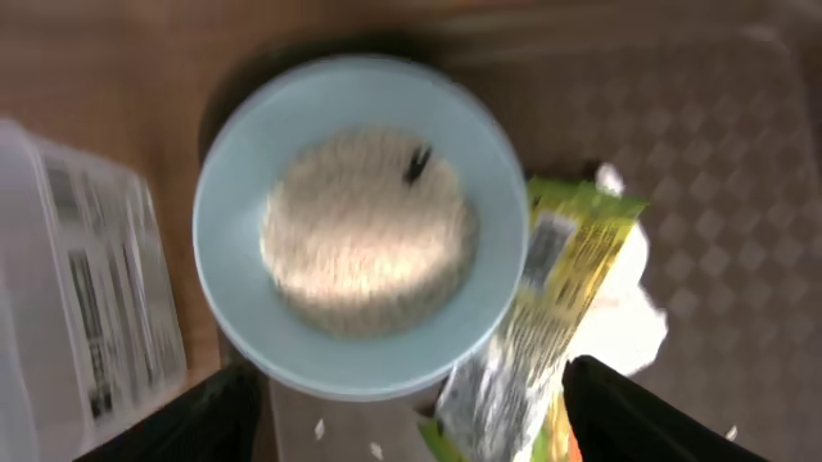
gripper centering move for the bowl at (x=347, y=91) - left 3 cm and up 5 cm
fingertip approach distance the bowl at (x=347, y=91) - 10 cm
